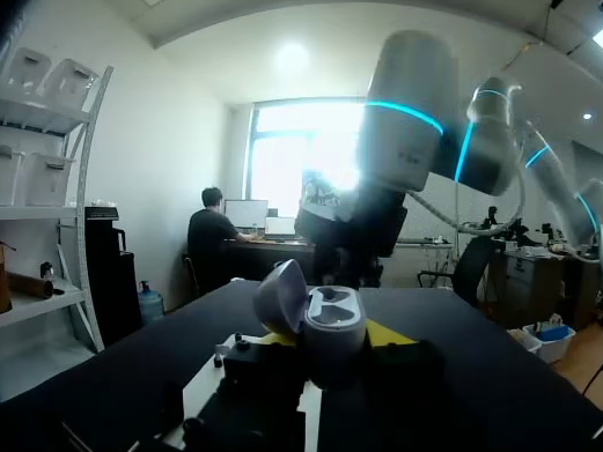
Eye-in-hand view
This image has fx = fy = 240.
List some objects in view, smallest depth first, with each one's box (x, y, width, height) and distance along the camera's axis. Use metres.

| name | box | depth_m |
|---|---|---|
| wooden desk | [488, 252, 76, 76] | 1.255 |
| blue water bottle | [139, 281, 25, 45] | 1.311 |
| black office chair | [418, 237, 80, 70] | 1.314 |
| wooden desk | [225, 239, 89, 44] | 2.210 |
| computer monitor | [265, 217, 31, 20] | 2.523 |
| computer monitor | [225, 200, 44, 29] | 2.601 |

